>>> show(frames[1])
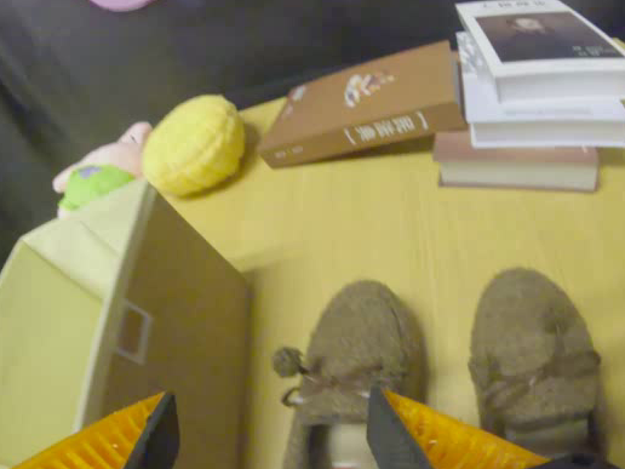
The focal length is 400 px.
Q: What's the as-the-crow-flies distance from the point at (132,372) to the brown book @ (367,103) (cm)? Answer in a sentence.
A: I get 41 cm.
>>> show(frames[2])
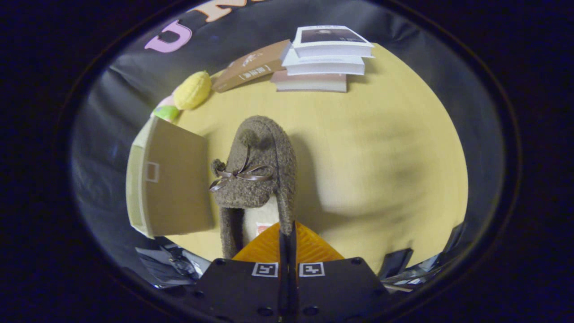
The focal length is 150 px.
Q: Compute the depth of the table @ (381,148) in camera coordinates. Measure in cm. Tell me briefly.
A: 21 cm, roughly.
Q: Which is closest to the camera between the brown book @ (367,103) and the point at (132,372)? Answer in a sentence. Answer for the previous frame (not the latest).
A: The point at (132,372) is closest.
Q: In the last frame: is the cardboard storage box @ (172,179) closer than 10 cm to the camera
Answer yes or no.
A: No
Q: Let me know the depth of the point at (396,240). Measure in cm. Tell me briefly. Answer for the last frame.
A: 16 cm or so.
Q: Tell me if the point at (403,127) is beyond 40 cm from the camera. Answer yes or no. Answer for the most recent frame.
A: No
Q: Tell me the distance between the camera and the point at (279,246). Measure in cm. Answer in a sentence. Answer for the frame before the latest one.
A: It's 44 cm away.
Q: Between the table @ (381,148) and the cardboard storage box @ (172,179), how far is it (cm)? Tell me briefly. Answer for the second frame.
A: Estimated: 40 cm.
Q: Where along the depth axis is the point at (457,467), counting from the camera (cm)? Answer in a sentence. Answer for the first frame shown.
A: Its depth is about 8 cm.
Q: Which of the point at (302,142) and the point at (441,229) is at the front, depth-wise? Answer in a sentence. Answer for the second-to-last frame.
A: It's the point at (441,229).
